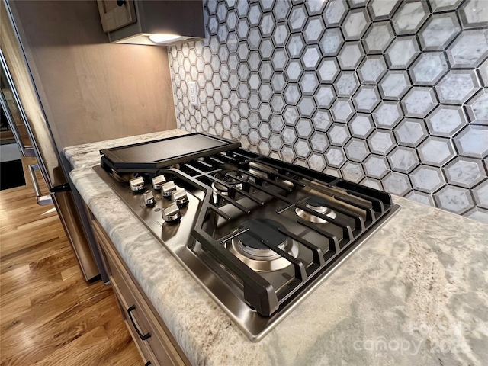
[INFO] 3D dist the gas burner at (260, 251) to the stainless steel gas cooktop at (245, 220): 0.167 m.
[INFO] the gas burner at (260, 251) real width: 0.139 m.
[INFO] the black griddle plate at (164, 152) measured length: 0.509 m.
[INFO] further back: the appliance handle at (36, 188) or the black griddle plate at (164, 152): The appliance handle.
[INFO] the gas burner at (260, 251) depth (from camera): 0.628 m.
